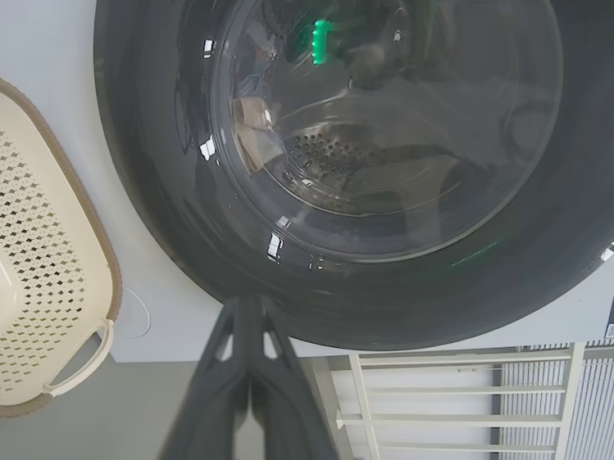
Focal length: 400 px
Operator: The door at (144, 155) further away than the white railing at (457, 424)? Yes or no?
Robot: No
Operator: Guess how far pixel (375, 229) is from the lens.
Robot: Somewhere near 42.6 centimetres.
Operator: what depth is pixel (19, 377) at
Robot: The camera is 37.4 centimetres from pixel (19, 377).
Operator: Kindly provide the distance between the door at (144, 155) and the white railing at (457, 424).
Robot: That's roughly 170.5 centimetres.
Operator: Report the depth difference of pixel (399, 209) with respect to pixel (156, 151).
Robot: Pixel (399, 209) is farther by 6.3 centimetres.
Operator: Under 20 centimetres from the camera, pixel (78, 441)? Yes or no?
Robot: No
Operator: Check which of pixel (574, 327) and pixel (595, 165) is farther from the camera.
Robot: Looks like pixel (574, 327).
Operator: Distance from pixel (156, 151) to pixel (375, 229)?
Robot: 23.1 centimetres
